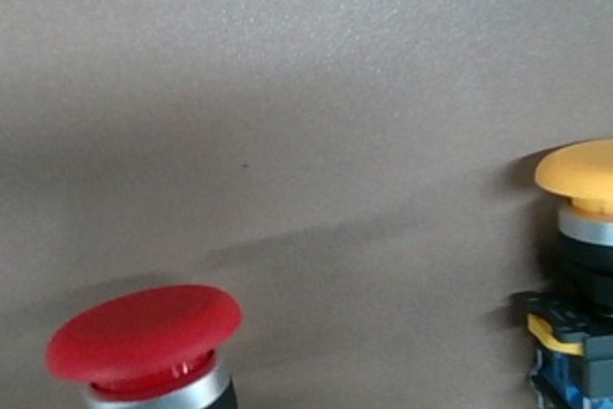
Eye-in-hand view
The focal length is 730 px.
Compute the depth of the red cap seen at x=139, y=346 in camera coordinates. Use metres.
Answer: about 0.137 m
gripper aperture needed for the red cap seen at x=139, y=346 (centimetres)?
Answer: about 3.9 cm
